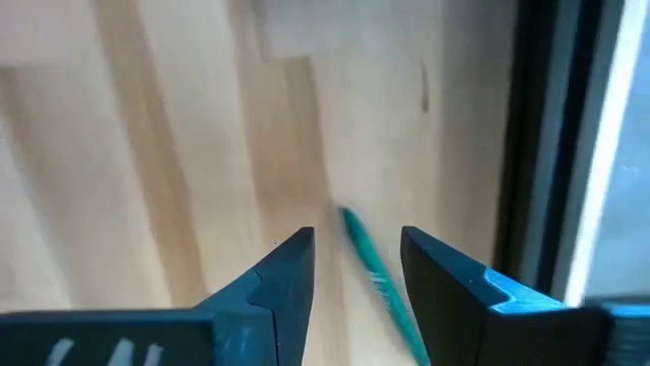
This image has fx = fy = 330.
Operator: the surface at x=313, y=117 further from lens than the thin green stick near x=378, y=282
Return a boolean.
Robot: false
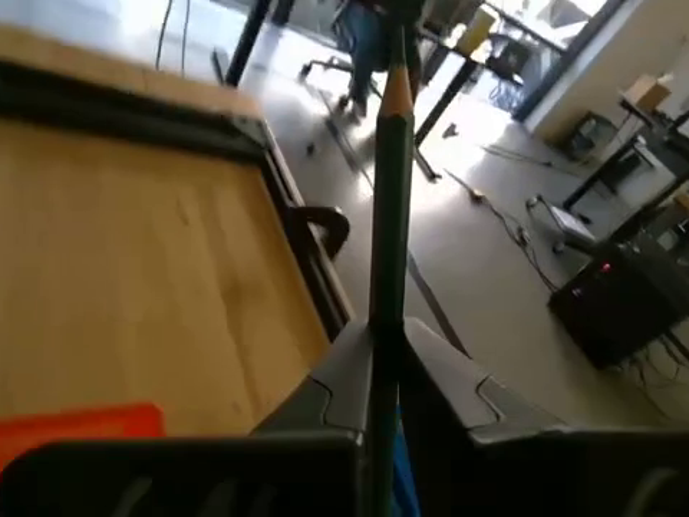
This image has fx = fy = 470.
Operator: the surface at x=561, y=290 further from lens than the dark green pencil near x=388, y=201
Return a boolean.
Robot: true
